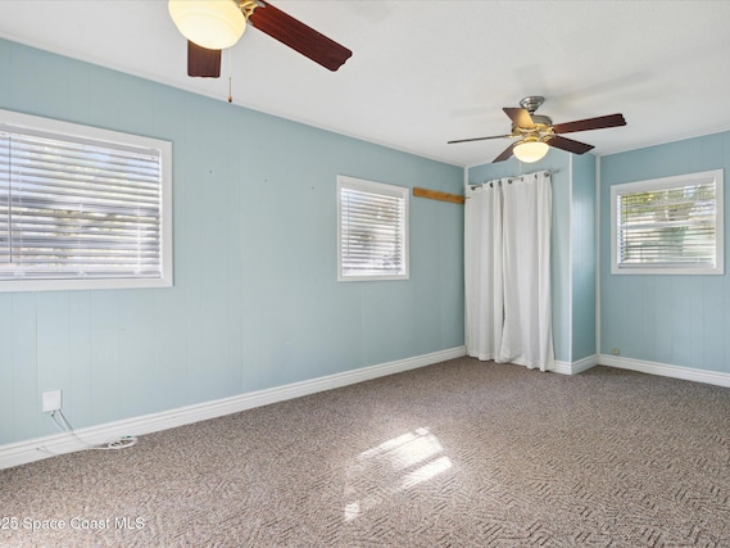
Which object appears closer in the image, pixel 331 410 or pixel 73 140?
pixel 73 140

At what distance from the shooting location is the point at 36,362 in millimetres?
2655

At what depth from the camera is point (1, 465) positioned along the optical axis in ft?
8.32

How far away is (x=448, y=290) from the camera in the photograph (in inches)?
207

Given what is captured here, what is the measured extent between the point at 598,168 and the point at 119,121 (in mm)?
4885

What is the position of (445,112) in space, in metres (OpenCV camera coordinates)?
(0.71, -1.42, 3.60)

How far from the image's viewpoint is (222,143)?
11.1 feet

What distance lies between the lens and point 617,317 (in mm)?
4732

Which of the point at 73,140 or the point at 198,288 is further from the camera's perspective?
the point at 198,288

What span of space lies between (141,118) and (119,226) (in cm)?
79

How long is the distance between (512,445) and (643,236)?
323 centimetres

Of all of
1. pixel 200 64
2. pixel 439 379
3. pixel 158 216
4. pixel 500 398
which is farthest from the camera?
pixel 439 379

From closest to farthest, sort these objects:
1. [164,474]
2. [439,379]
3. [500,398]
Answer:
[164,474]
[500,398]
[439,379]

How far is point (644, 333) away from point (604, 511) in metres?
3.27

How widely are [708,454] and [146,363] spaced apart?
3.78 m

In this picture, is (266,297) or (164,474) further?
(266,297)

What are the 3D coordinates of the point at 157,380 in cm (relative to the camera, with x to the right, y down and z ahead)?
(-151, 78, 308)

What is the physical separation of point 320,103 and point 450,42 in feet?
4.27

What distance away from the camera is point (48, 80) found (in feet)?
8.80

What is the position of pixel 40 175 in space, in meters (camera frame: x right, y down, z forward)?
(-2.02, -0.62, 2.67)

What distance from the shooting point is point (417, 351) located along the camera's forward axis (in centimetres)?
488

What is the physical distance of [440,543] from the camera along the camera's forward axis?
5.83 ft

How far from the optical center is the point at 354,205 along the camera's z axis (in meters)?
4.31
